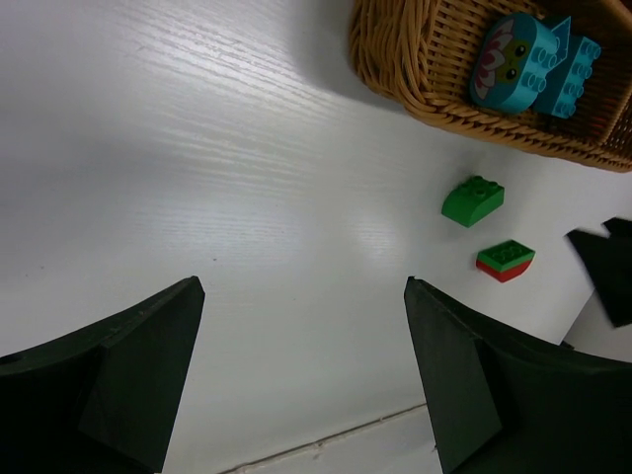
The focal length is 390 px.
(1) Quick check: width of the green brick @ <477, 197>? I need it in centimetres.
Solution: 3.6 cm
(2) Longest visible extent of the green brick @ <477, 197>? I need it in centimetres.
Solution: 5.1 cm
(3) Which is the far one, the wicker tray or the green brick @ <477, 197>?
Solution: the green brick
